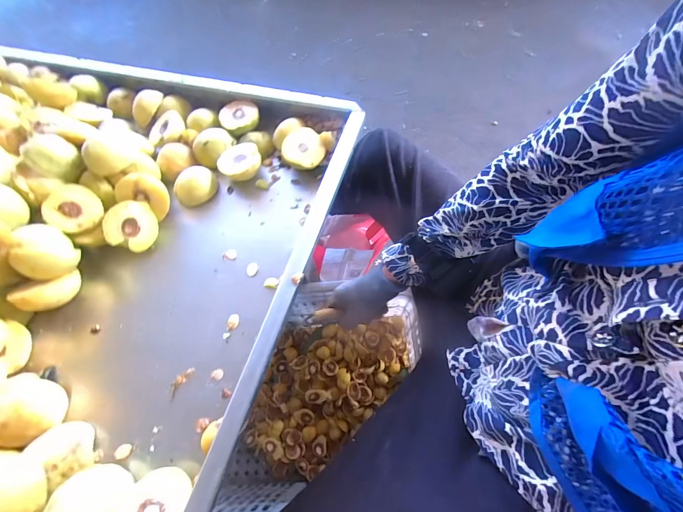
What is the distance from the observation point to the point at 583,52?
1121 millimetres

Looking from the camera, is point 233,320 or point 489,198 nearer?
point 489,198

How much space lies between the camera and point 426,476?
1.043ft

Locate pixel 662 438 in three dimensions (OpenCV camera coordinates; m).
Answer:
(0.195, 0.111, 0.181)

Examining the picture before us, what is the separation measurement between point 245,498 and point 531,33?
1.63m

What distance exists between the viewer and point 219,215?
1.514 ft

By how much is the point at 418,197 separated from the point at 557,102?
3.117ft

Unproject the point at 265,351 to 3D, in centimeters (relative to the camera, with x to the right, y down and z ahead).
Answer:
(-8.2, 10.2, 32.1)

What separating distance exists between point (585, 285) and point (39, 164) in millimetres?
649

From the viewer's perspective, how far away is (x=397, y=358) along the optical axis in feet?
2.14

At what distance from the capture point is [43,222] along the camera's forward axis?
398 millimetres

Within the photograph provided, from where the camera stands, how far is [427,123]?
3.357 ft

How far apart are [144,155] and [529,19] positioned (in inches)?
59.09

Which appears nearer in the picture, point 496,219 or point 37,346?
point 496,219

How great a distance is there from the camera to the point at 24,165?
0.40 metres

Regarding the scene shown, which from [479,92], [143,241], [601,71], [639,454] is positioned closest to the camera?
[639,454]

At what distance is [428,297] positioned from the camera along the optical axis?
41.7 cm

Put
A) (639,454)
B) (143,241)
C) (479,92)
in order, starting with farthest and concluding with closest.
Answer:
(479,92)
(143,241)
(639,454)

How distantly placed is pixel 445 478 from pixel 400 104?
1065 millimetres

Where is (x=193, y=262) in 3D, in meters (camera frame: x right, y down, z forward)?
(-0.214, 0.009, 0.430)

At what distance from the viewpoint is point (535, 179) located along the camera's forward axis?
30.7cm

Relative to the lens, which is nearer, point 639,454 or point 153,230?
point 639,454

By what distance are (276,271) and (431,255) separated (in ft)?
0.69
